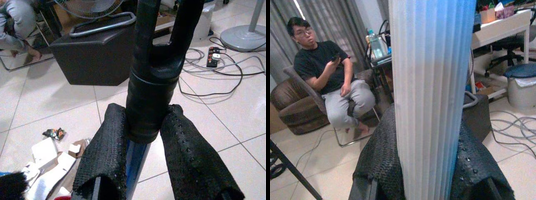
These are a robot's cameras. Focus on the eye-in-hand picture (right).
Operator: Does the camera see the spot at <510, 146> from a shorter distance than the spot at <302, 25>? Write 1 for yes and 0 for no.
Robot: 1
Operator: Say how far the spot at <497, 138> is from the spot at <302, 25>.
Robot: Just about 5.3 ft.
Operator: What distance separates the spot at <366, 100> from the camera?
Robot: The camera is 4.2 ft from the spot at <366, 100>.
